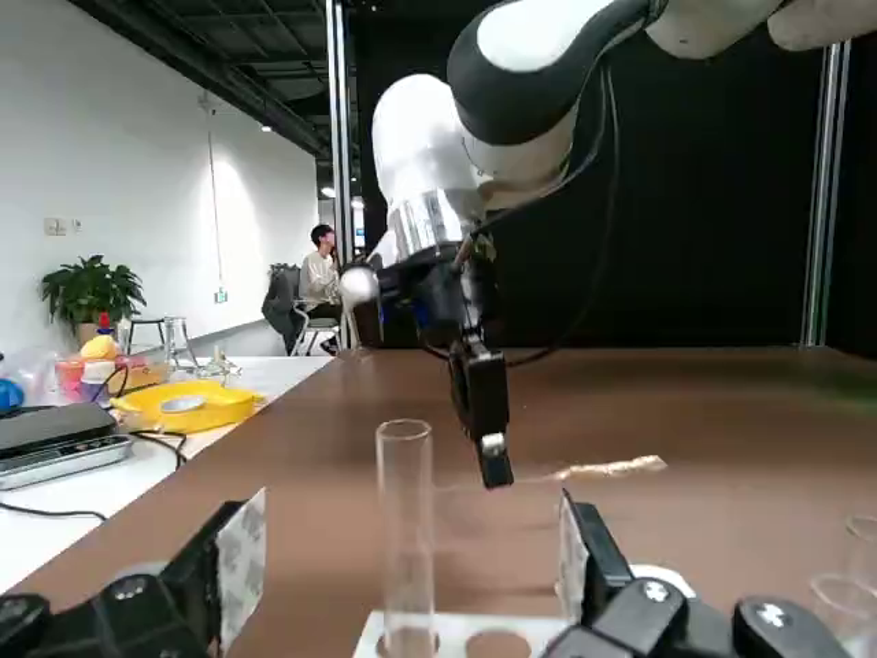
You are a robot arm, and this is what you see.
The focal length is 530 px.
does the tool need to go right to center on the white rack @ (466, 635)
Yep.
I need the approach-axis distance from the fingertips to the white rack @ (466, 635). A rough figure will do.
Still 3 centimeters.
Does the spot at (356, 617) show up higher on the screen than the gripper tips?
Nope.
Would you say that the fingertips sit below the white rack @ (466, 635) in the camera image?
Nope.
